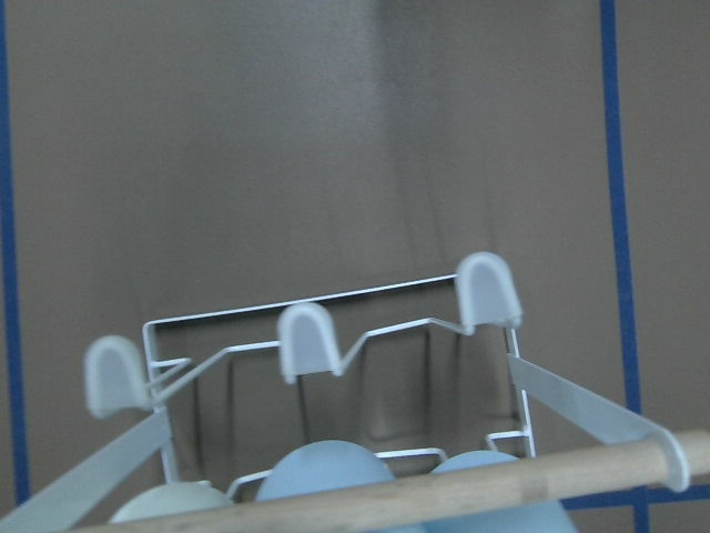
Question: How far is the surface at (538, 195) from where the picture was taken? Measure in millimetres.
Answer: roughly 334 mm

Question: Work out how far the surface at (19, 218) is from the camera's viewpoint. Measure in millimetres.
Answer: roughly 333 mm

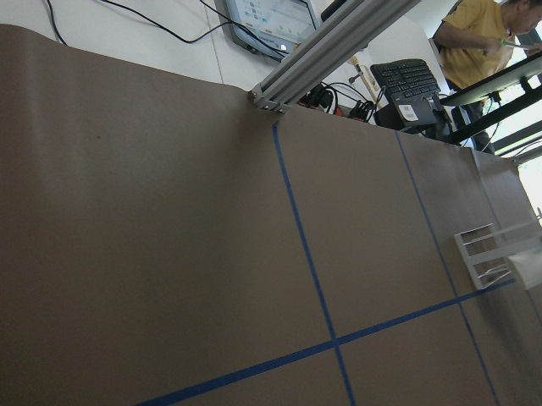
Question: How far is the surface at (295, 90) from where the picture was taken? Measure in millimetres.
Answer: roughly 609 mm

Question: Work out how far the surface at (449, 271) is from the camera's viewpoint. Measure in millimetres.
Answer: roughly 798 mm

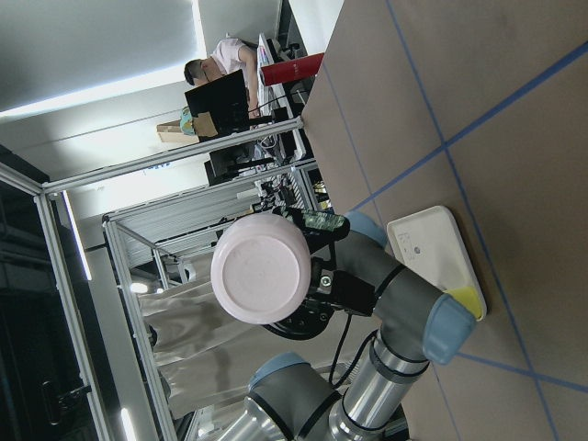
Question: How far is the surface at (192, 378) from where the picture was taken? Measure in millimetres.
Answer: roughly 1882 mm

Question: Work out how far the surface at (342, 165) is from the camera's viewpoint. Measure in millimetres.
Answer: roughly 1261 mm

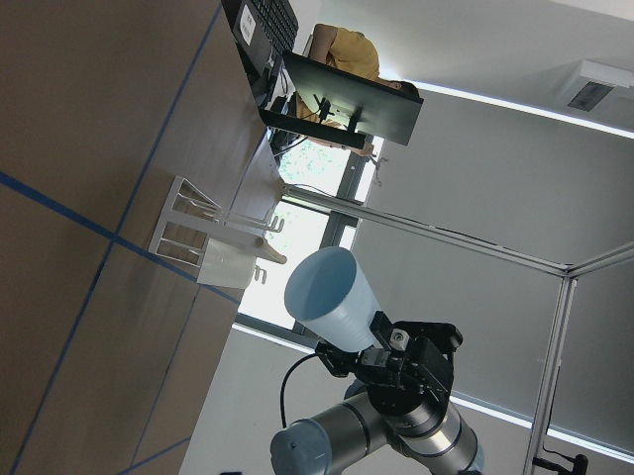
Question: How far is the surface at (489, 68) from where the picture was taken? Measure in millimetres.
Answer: roughly 2555 mm

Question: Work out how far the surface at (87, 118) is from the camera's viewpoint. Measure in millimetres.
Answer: roughly 509 mm

